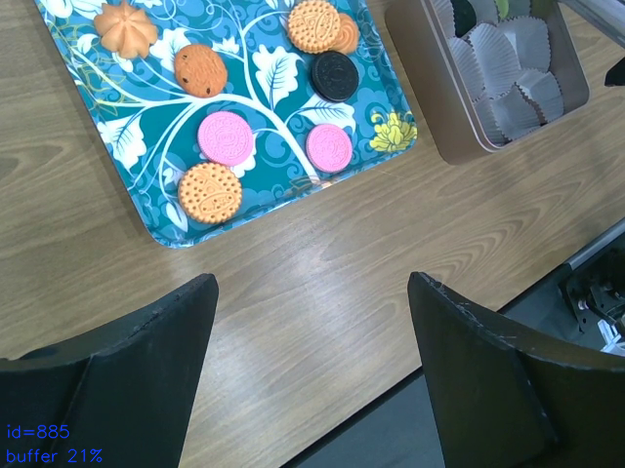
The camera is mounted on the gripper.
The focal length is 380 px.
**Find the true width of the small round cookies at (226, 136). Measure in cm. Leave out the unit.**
4.5

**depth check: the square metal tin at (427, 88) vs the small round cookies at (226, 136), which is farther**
square metal tin

